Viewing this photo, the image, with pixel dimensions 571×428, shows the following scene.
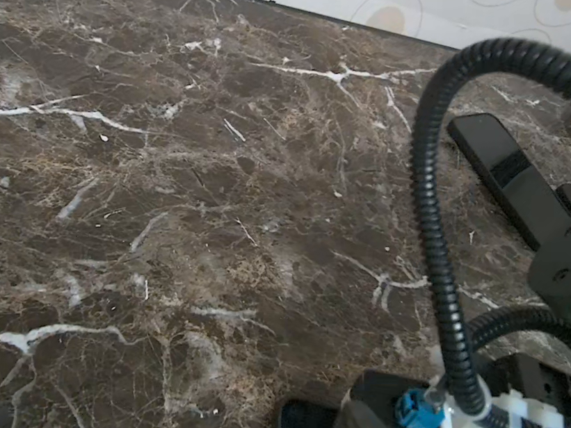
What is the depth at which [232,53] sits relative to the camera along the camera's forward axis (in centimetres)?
46.2

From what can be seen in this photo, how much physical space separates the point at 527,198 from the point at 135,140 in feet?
1.314

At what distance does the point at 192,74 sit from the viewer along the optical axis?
1.377ft

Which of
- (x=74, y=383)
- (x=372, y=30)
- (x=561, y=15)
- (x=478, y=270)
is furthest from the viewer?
(x=561, y=15)

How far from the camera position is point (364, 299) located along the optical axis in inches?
15.29

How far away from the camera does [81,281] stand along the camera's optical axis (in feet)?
0.921

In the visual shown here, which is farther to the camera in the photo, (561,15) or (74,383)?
(561,15)

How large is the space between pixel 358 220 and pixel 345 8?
1.045 feet

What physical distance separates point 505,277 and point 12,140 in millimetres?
432

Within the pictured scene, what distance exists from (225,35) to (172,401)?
33.8cm

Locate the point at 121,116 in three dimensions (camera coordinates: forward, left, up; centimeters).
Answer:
(35.8, 13.4, 7.4)

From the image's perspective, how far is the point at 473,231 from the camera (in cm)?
49.3

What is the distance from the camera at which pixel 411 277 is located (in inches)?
16.72

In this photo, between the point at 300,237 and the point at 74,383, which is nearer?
the point at 74,383

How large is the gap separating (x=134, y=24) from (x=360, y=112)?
0.245m

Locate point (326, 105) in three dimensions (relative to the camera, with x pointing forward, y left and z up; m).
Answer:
(0.488, -0.036, 0.103)

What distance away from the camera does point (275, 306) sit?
347 millimetres

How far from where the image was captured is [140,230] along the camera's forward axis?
0.319m

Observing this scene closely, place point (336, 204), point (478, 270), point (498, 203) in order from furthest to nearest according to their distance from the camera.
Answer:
point (498, 203), point (478, 270), point (336, 204)

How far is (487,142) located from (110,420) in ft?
1.548

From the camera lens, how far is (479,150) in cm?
55.2

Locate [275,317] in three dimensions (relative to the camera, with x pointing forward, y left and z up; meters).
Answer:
(0.342, 0.011, -0.067)

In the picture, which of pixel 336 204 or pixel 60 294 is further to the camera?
pixel 336 204
